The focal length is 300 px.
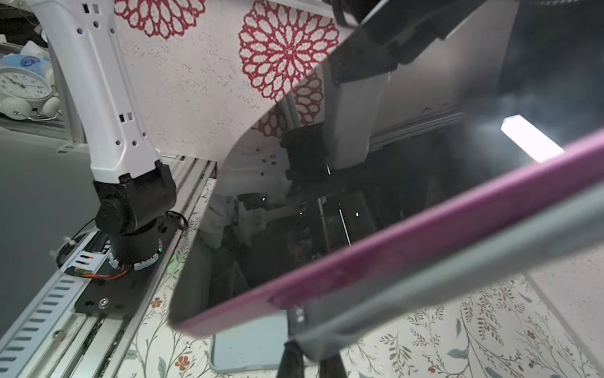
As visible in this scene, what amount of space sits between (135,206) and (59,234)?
0.662 ft

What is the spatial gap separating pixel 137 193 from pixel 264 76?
0.372 m

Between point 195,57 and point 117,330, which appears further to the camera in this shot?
point 195,57

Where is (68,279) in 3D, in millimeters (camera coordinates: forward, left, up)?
(427, 317, -116)

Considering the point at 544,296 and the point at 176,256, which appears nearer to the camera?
the point at 176,256

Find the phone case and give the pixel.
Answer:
[563, 223]

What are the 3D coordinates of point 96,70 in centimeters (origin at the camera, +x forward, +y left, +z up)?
(32.6, 21.3, 11.5)

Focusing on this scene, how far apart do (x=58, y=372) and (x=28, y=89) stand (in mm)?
663

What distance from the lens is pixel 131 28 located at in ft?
1.987

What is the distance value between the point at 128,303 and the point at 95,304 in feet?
0.121

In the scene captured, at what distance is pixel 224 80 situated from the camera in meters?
0.656

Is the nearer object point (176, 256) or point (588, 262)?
point (176, 256)

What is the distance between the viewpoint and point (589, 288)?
545 mm

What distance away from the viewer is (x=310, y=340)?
3.08 inches

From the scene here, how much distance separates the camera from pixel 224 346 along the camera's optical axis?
39.3 cm

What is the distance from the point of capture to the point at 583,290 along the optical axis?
555 millimetres

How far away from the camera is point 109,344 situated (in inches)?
14.59

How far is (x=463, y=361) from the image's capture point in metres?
0.441
